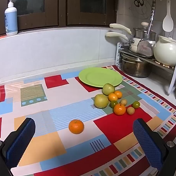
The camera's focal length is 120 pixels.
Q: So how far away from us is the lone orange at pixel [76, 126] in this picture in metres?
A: 0.300
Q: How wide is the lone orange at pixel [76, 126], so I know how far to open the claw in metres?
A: 0.043
